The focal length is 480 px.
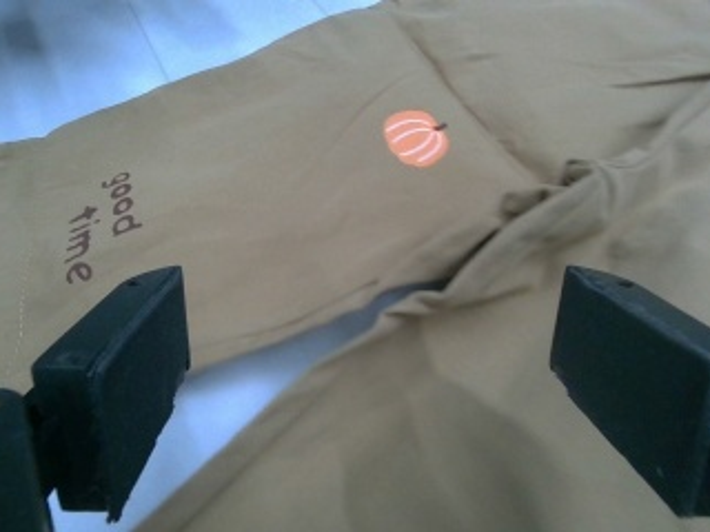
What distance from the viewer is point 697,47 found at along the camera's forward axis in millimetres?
231

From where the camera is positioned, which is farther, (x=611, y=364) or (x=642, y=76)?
(x=642, y=76)

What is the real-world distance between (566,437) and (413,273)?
0.07m

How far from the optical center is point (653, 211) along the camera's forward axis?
16.7 cm

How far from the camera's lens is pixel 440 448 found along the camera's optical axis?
0.421ft

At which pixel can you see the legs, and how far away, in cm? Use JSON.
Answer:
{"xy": [444, 375], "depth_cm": 14.1}

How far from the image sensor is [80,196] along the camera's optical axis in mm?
196

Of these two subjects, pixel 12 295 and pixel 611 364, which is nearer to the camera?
pixel 611 364

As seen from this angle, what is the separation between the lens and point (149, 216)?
7.43 inches

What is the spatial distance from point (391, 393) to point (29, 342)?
0.412 feet

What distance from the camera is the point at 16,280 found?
17.4cm

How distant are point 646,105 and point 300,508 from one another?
0.21 metres

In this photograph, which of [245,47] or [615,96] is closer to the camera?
[615,96]

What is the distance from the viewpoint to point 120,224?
0.612 feet

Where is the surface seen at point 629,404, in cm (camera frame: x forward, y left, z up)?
(7.9, -4.3, -2.2)

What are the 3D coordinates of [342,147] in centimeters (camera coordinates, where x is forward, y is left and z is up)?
(20.5, 0.6, 5.0)

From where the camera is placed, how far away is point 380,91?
0.729ft

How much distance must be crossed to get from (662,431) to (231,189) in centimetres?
16.4
